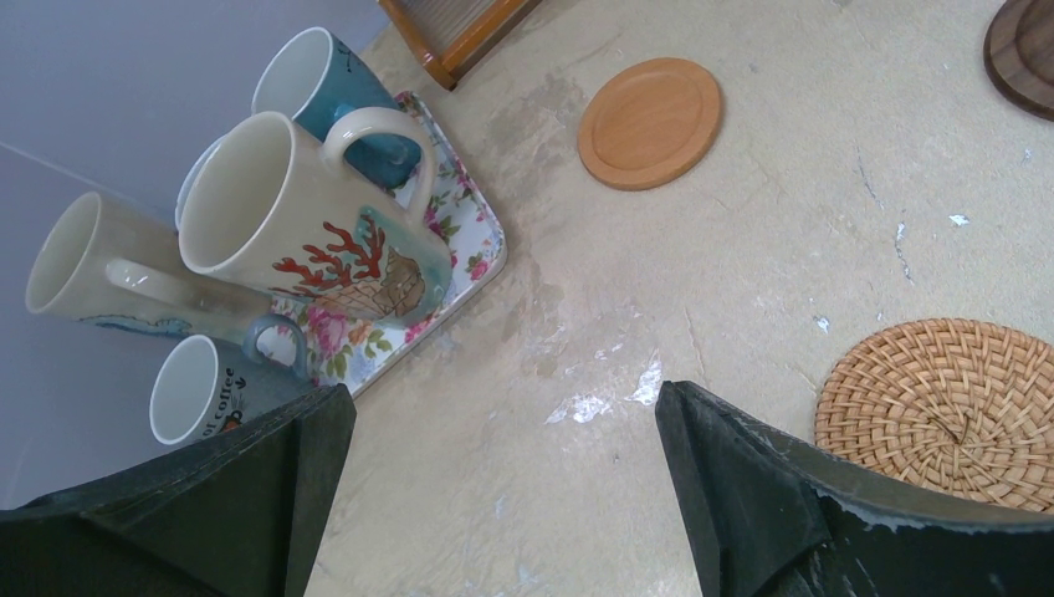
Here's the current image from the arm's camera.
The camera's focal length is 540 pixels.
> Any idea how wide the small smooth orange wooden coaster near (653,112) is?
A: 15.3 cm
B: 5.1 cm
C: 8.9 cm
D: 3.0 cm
C
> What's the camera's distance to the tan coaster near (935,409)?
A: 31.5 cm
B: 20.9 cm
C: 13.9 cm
B
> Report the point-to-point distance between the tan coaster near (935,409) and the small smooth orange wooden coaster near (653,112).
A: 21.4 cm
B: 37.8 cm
A
